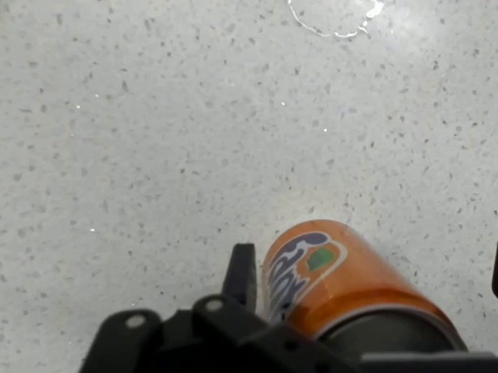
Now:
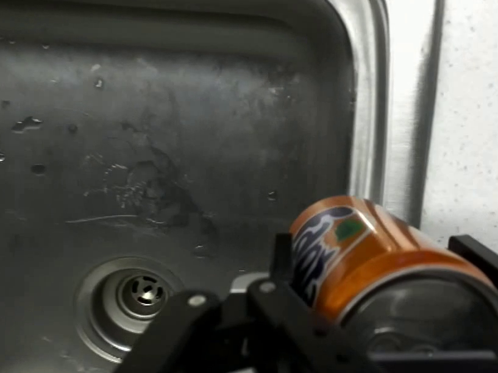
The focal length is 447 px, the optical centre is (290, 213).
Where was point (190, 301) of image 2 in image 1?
on the gripper
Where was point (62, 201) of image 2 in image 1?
out of view
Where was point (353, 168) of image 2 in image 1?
out of view
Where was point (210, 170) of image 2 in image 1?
out of view
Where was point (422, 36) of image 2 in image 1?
out of view
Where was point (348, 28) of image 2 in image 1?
out of view
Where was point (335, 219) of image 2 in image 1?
moved
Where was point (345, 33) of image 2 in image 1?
out of view
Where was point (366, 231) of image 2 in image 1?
moved
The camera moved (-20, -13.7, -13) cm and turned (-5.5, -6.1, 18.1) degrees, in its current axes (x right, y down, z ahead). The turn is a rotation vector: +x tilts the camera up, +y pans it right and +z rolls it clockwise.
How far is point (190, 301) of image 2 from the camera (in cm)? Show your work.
Same point in image 1: it moves with the camera, so can't triangulate
Estimated depth ≈ 11.4 cm
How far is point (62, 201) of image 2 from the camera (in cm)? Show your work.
Same point in image 1: out of view, so can't triangulate
Estimated depth ≈ 40.6 cm
